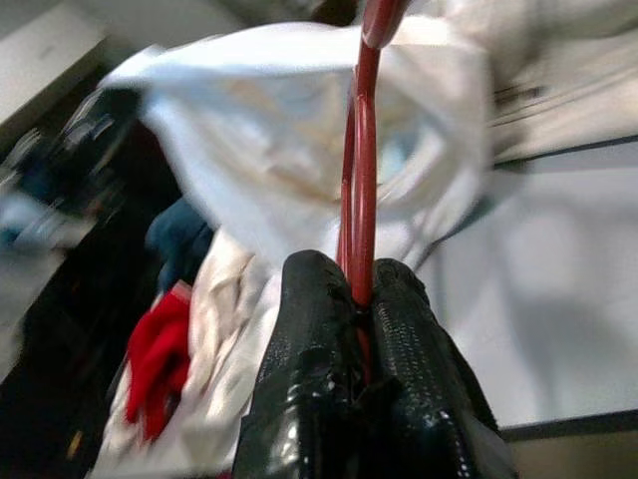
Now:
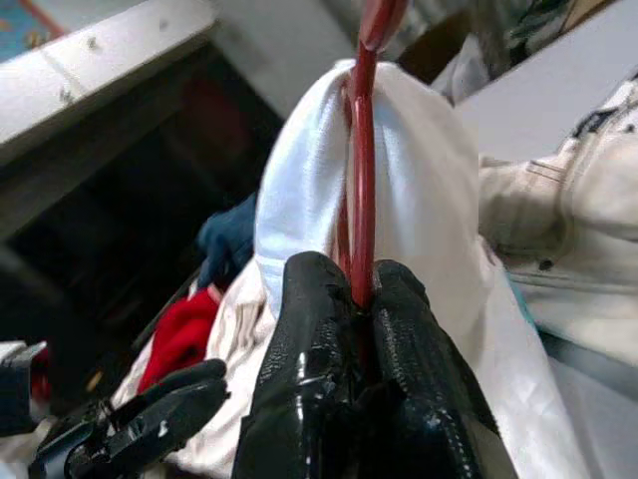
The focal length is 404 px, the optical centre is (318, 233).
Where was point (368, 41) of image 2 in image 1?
on the gripper
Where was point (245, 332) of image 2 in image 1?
[228, 318]
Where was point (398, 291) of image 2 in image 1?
on the gripper
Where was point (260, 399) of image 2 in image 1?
on the gripper
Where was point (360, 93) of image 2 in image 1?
on the gripper
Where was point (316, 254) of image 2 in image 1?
on the gripper
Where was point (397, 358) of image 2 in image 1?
on the gripper
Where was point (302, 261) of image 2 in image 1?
on the gripper
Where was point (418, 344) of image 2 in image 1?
on the gripper
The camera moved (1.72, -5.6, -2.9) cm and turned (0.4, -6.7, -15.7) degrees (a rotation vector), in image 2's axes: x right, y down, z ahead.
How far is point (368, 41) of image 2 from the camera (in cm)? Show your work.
Same point in image 1: it moves with the camera, so can't triangulate
Estimated depth ≈ 8.6 cm
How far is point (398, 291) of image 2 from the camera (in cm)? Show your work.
Same point in image 1: it moves with the camera, so can't triangulate
Estimated depth ≈ 7.9 cm
